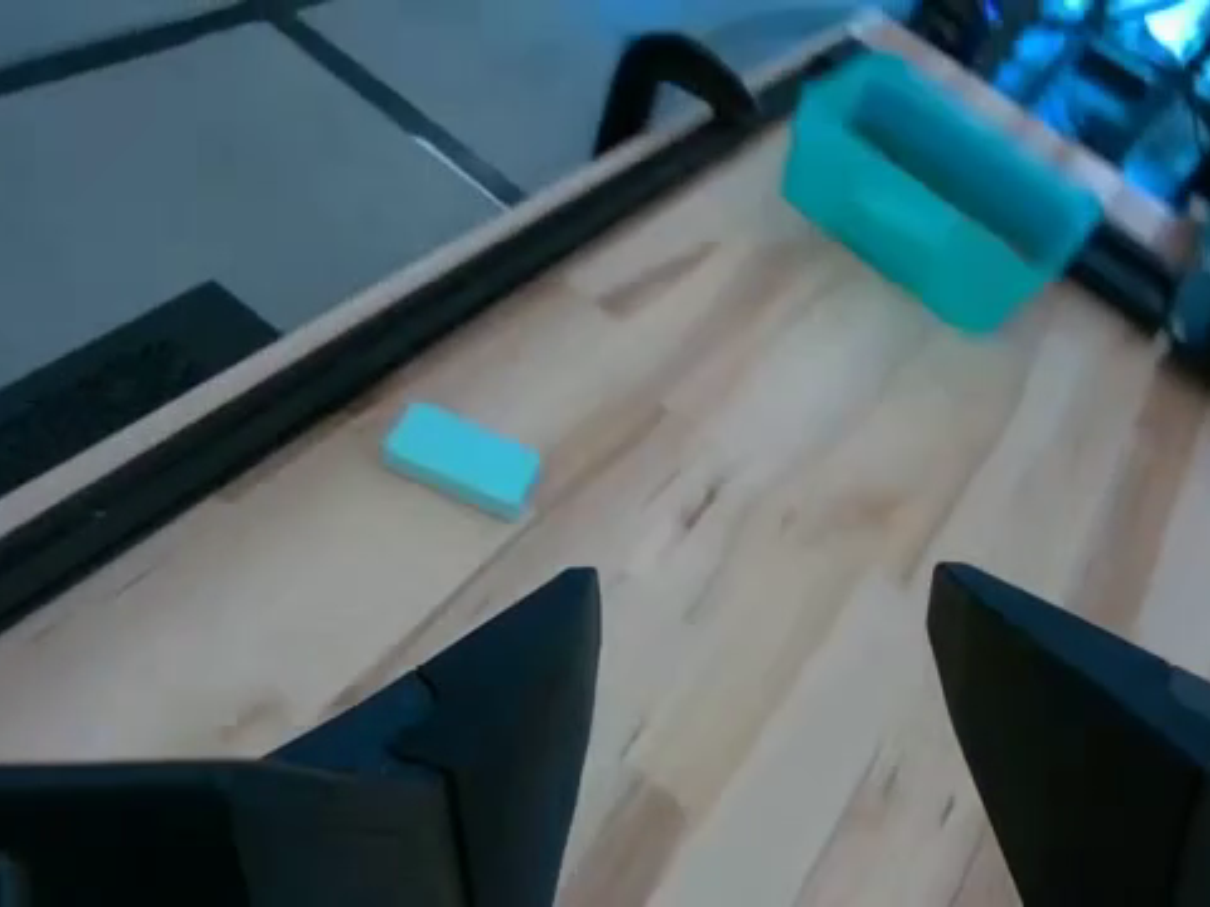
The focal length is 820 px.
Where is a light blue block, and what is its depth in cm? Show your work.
Pixel: (462, 459)
Opposite edges: (389, 426), (533, 491)
Apparent size = √((533 - 389)² + (491 - 426)²) = 158 px
True size ≈ 6.6 cm
Depth = focal length · true size / apparent size = 820 · 6.6 / 158 = 34.3 cm
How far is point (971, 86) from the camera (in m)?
0.714
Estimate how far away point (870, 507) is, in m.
0.416
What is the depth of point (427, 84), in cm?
185.9
